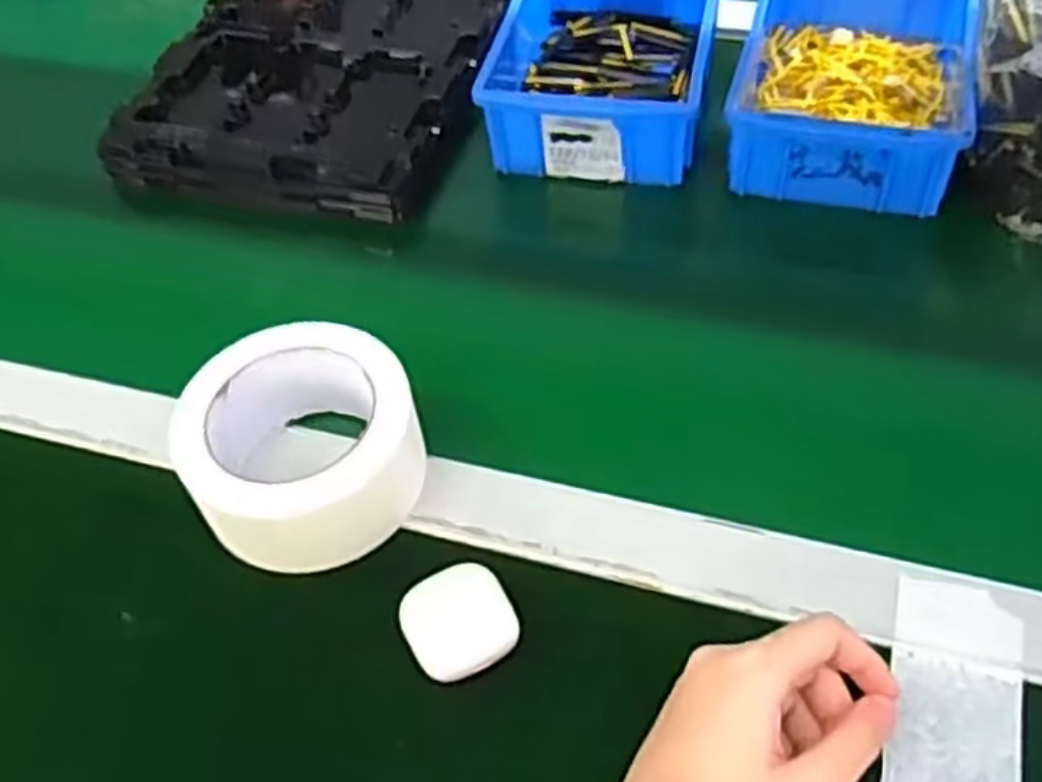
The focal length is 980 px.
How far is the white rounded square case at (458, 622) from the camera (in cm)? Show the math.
Opposite edges: (408, 648), (509, 597)
Real size ≈ 5.0 cm
Apparent size = sqrt((509 - 408)^2 + (648 - 597)^2) = 113 px
Distance from the camera = focal length * real size / apparent size = 980 * 5.0 / 113 = 43.4 cm
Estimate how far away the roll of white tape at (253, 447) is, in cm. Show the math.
Opposite edges: (167, 449), (426, 449)
Real size ≈ 12.5 cm
Apparent size = 426 - 167 = 259 px
Distance from the camera = focal length * real size / apparent size = 980 * 12.5 / 259 = 47.3 cm
